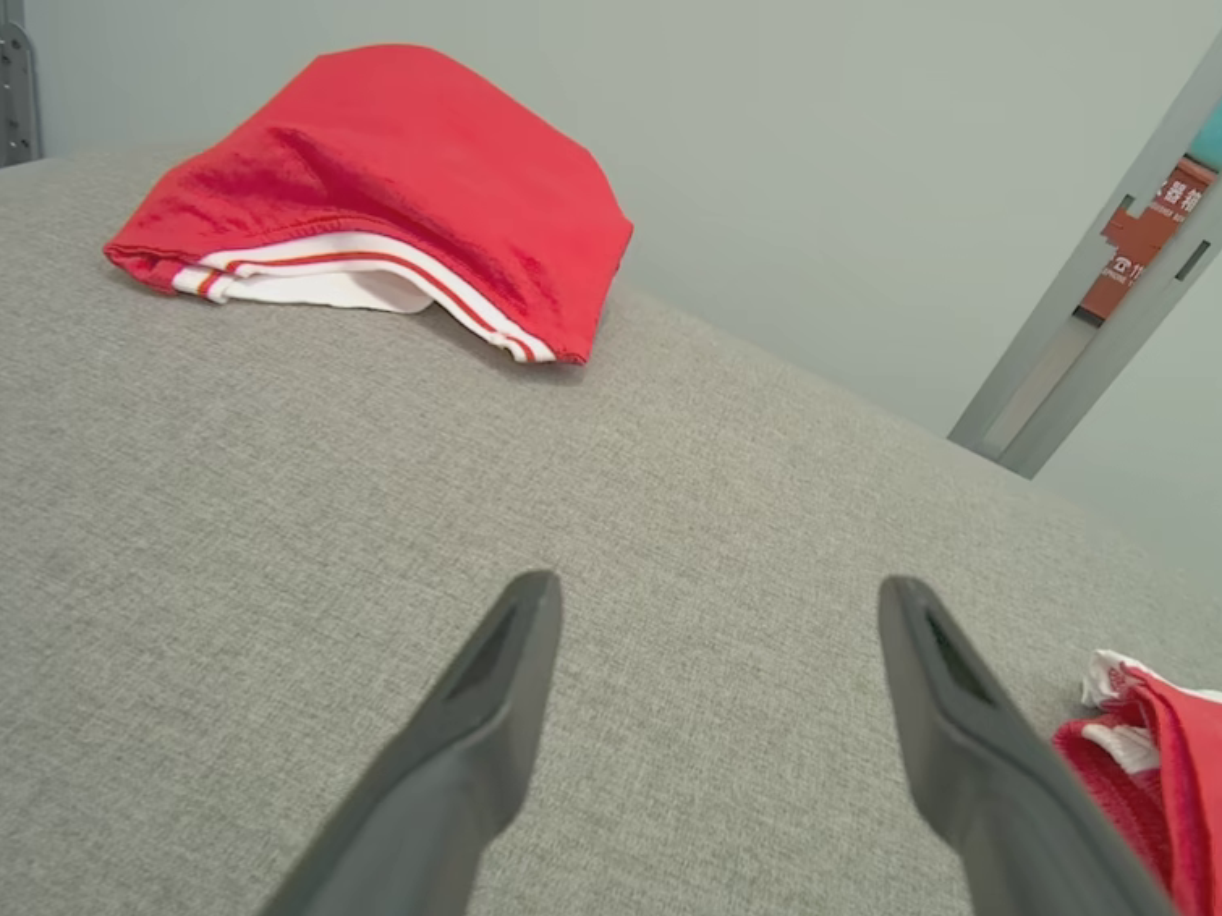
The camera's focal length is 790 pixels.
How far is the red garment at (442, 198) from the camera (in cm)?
31.5
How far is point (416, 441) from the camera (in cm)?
27.3
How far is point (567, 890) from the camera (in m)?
0.186
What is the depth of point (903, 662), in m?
0.093
